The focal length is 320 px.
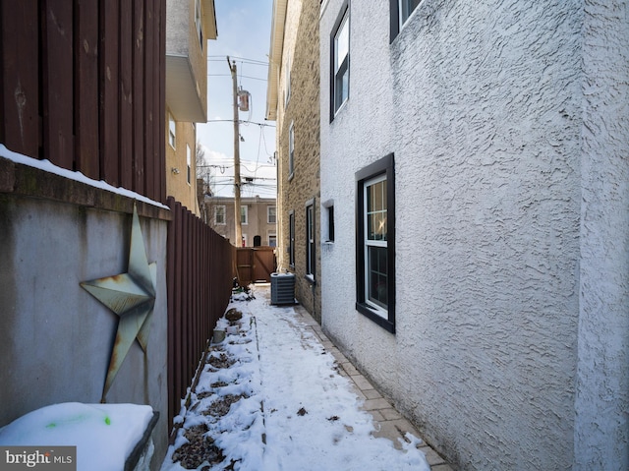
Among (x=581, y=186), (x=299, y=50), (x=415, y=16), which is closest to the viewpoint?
(x=581, y=186)

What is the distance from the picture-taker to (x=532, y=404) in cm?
174

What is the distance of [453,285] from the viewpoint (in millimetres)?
2395

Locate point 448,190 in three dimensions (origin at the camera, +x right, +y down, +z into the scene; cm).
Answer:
(102, -34, 243)

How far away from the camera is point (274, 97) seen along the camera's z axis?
51.8 ft

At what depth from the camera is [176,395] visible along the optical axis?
293cm

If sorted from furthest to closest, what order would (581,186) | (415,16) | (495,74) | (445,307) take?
(415,16), (445,307), (495,74), (581,186)

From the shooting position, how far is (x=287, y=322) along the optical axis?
6.84 meters

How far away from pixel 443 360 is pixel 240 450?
176 cm

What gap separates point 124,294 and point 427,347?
232cm

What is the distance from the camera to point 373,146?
150 inches

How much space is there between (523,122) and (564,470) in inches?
70.6

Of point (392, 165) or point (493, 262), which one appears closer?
point (493, 262)

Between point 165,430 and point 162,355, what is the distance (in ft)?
1.88

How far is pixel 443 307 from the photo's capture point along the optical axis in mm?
2514

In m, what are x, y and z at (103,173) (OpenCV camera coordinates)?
(-1.02, -0.30, 1.55)

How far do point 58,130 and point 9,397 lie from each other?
891 mm

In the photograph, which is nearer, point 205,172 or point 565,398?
point 565,398

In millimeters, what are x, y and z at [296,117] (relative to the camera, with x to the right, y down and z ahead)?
(-519, -3366, 9125)

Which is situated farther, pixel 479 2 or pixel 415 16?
pixel 415 16

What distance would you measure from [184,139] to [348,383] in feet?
30.3

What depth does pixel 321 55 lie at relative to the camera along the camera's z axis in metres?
6.23

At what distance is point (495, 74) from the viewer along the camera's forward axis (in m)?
1.97
